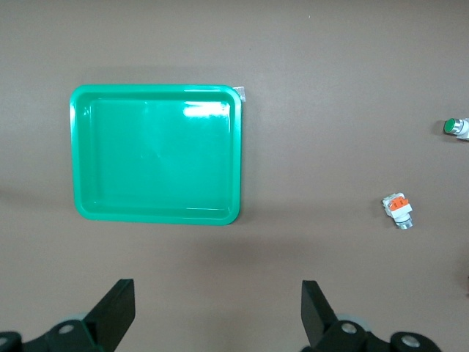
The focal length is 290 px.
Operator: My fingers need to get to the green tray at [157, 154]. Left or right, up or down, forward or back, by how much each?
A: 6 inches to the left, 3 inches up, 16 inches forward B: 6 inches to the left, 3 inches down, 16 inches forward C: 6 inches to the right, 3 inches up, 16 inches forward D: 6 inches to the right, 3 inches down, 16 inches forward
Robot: A
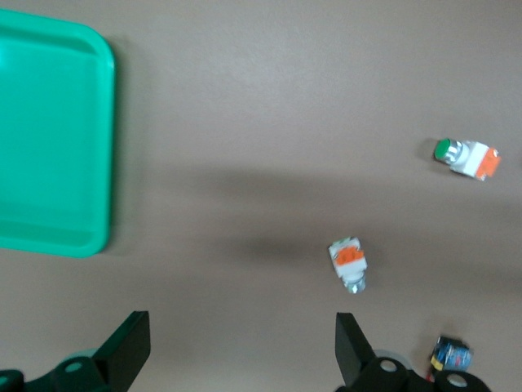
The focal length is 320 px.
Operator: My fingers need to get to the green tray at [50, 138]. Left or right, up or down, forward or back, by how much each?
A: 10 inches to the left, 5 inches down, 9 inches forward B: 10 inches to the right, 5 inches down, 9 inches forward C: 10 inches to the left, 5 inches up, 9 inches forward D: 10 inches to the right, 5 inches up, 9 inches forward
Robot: C
